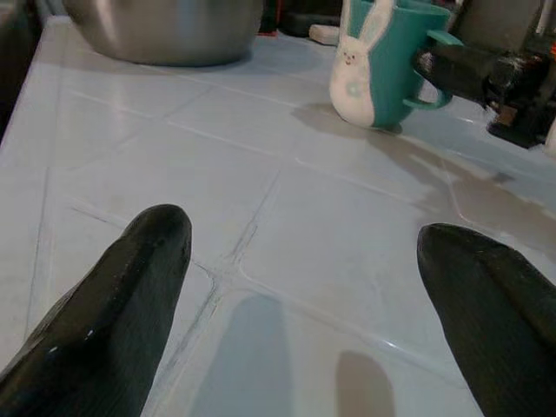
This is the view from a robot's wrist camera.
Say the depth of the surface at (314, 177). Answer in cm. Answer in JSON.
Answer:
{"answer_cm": 22.9}
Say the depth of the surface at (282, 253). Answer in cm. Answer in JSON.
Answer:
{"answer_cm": 16.7}
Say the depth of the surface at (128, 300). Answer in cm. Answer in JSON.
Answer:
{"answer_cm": 6.2}
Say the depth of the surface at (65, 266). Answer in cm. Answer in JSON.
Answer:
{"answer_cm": 14.3}
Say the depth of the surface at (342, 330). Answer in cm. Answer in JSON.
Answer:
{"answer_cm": 13.6}
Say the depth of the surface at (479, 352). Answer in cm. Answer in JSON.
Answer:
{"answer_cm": 7.3}
